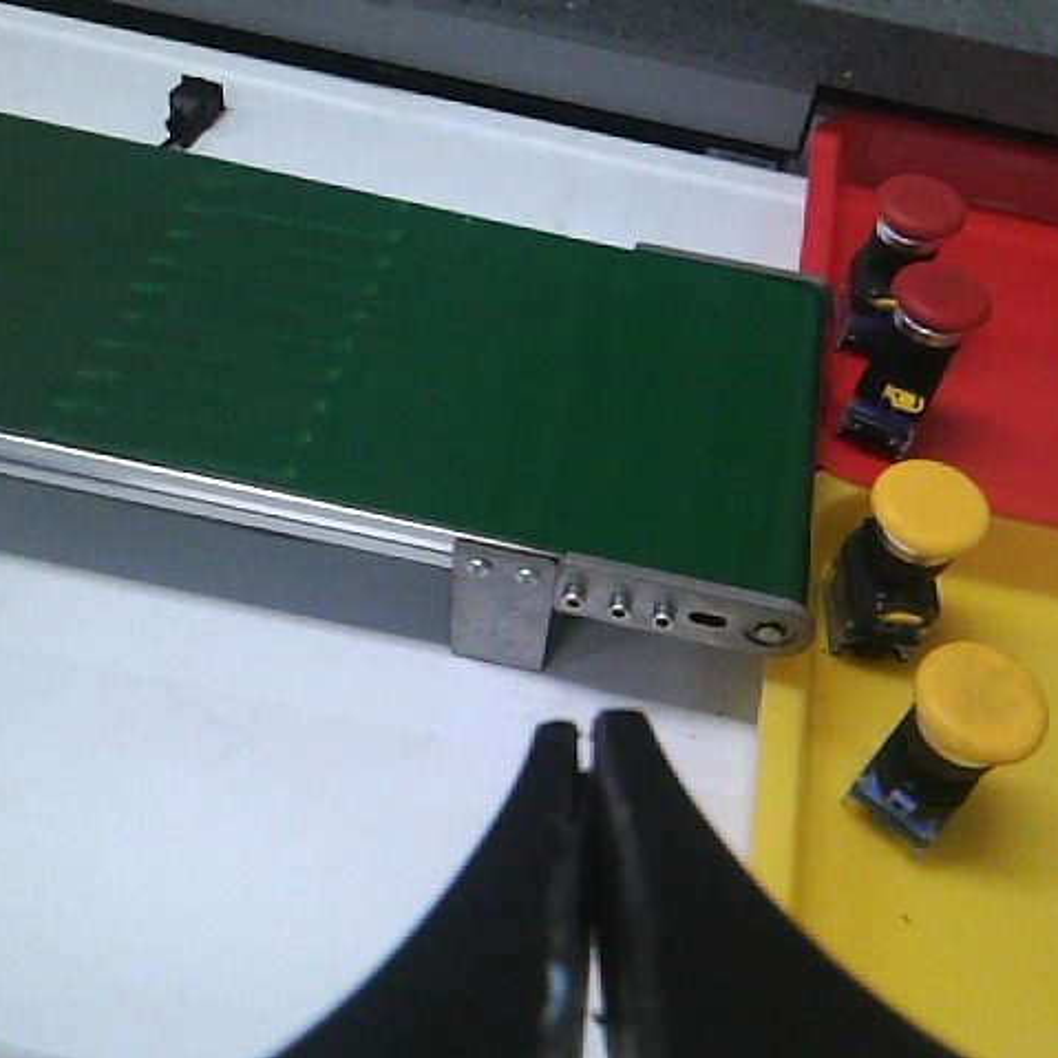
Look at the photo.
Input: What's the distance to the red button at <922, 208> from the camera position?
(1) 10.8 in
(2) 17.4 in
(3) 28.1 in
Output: (2)
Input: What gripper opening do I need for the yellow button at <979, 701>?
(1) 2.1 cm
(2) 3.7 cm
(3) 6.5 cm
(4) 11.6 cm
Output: (2)
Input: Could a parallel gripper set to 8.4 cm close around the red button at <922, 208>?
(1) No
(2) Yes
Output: (2)
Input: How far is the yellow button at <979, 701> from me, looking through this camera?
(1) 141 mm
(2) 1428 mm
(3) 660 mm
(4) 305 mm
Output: (4)
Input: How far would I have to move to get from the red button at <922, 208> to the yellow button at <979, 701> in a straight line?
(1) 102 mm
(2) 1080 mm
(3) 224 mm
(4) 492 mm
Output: (3)
